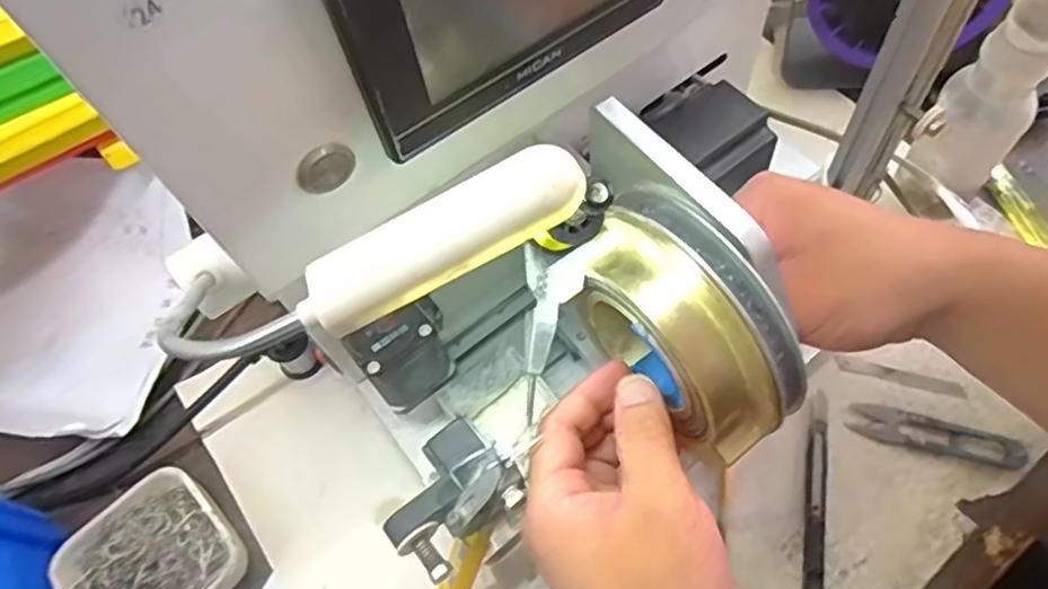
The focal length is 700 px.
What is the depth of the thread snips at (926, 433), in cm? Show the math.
Endpoints: (852, 416), (1030, 460)
Actual size ≈ 11.3 cm
Apparent size = sqrt((1030 - 852)^2 + (460 - 416)^2) = 183 px
Distance from the camera = focal length * actual size / apparent size = 700 * 11.3 / 183 = 43.2 cm
